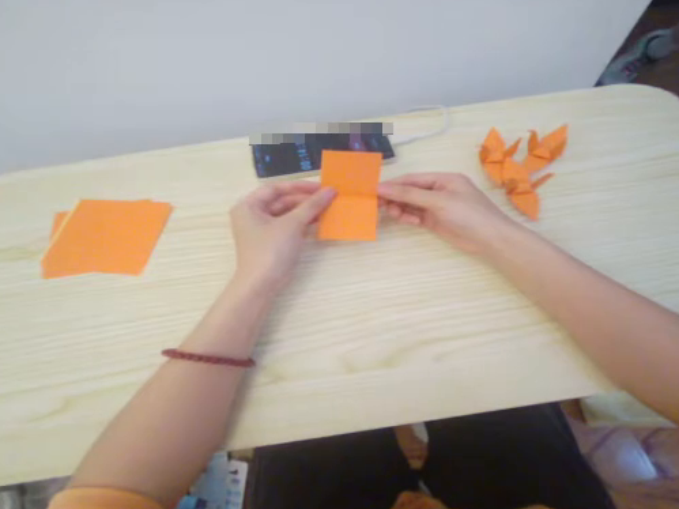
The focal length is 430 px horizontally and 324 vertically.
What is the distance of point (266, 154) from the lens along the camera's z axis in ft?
1.469

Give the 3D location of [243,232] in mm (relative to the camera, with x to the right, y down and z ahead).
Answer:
(-75, -25, 342)

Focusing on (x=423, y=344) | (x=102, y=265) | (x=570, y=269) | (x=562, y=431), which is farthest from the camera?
(x=562, y=431)

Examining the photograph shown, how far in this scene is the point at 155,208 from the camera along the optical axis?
0.434 metres

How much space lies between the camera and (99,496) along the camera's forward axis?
250mm

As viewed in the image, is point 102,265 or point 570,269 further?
point 102,265

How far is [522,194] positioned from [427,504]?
386 mm

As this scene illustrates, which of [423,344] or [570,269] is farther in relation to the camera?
[423,344]

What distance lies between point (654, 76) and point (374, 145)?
1.212 meters

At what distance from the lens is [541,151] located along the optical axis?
0.413 m

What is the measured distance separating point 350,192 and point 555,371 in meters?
0.238

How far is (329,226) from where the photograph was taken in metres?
0.362

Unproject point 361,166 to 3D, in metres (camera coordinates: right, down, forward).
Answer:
(0.018, -0.096, 0.349)

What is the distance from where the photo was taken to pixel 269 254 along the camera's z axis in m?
0.326

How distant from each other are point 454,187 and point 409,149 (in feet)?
0.397

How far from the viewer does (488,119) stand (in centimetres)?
44.5

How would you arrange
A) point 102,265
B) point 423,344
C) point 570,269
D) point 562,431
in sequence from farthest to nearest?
point 562,431 → point 102,265 → point 423,344 → point 570,269

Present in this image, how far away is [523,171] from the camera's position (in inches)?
16.00

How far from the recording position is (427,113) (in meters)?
0.466

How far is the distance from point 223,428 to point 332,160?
27.4cm

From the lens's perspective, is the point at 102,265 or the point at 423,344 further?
the point at 102,265

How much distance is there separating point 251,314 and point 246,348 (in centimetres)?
3.2

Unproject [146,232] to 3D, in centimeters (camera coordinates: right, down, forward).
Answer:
(-18.7, -2.9, 42.0)
